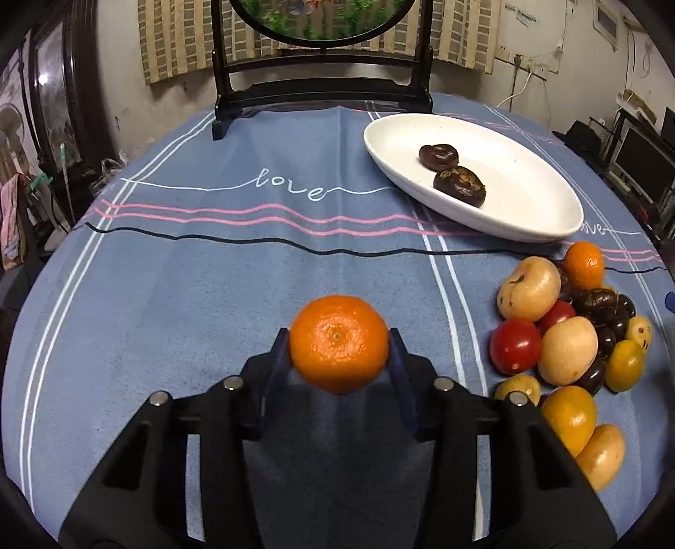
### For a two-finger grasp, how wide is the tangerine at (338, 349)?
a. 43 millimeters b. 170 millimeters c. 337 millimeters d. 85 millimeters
a. 43 millimeters

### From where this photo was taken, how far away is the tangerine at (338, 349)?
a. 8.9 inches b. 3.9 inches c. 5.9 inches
b. 3.9 inches

